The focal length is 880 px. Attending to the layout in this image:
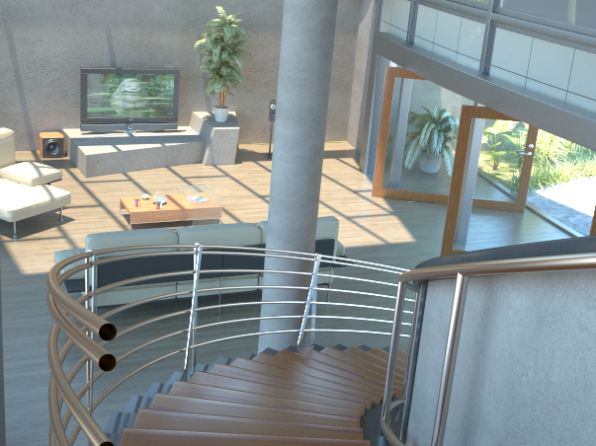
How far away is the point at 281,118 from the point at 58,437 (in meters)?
4.95

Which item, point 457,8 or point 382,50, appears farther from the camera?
point 382,50

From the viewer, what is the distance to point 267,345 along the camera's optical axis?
6928 millimetres

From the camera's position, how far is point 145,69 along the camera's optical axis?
13949mm

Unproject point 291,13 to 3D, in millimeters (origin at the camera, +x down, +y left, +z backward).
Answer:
(-1460, 48, -6077)

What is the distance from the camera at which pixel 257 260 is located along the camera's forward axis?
896cm

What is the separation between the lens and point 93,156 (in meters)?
12.9

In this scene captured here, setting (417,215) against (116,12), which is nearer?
(417,215)

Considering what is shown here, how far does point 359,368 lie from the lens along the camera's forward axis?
6332 millimetres

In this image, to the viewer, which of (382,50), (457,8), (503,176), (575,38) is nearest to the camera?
(575,38)

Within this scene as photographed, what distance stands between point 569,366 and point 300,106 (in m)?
4.21

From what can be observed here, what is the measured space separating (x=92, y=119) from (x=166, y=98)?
124 cm

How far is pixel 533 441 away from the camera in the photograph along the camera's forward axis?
96.6 inches

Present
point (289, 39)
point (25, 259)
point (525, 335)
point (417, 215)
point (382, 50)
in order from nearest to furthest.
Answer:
point (525, 335) → point (289, 39) → point (25, 259) → point (417, 215) → point (382, 50)

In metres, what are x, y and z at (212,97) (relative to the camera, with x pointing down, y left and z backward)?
(-2.16, 1.47, -14.99)

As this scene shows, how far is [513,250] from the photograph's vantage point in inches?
97.8

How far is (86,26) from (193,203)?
4.12 m

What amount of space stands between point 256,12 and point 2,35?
13.5ft

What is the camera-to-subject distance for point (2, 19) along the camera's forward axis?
1323 centimetres

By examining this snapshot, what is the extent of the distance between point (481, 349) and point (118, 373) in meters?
5.48

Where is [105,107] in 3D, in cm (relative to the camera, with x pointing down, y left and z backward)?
(-184, 305, -1389)

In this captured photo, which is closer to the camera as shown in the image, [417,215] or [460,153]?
[460,153]

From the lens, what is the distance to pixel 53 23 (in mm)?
13541
